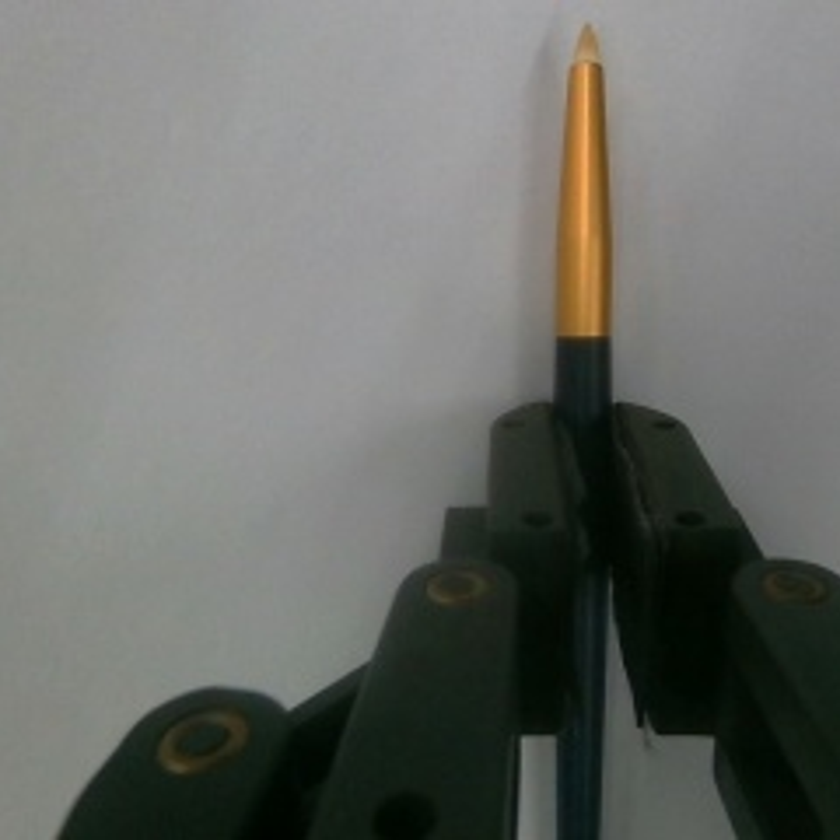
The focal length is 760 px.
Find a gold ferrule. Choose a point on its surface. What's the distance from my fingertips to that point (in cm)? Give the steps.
Where the fingertips would meet: pixel (576, 470), depth ≈ 11.4 cm
Gold ferrule: pixel (586, 243), depth ≈ 9.5 cm
Forward = object depth − fingertip depth = 9.5 − 11.4 = -1.9 cm
Right of the fingertips ≈ 0.0 cm
Down from the fingertips ≈ -2.9 cm
Distance = √(forward² + right² + down²) = √((-1.9)² + 0.0² + (-2.9)²) = 3.5 cm
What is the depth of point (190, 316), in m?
0.102
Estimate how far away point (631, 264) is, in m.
0.108
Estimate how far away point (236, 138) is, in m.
0.100
